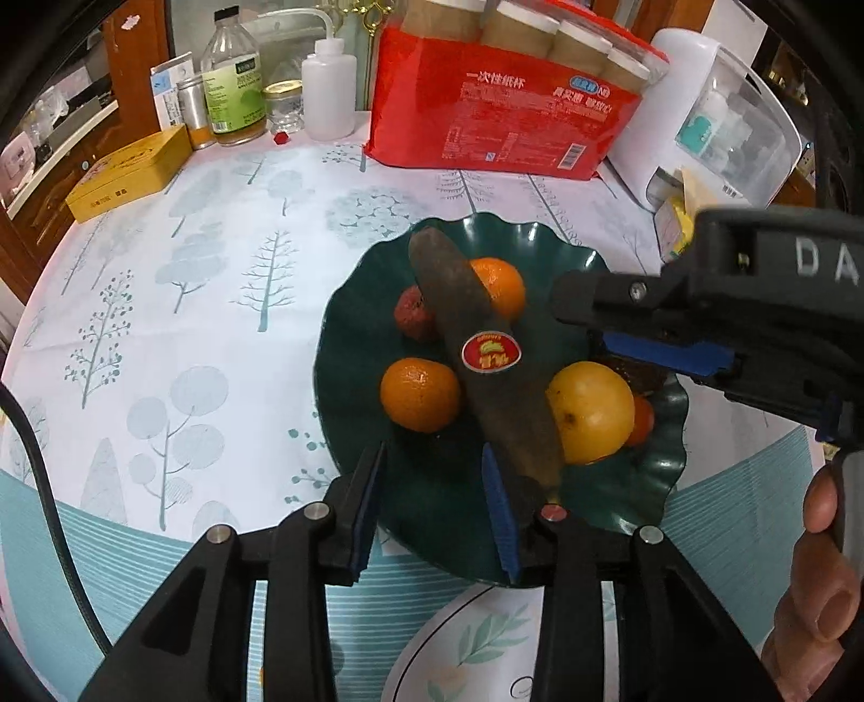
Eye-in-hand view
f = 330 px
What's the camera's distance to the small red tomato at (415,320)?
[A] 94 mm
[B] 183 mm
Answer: B
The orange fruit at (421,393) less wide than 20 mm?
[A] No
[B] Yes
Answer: A
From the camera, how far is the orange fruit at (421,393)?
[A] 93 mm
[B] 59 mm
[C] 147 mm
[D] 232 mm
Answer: C
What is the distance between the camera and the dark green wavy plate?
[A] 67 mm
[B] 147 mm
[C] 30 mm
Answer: B
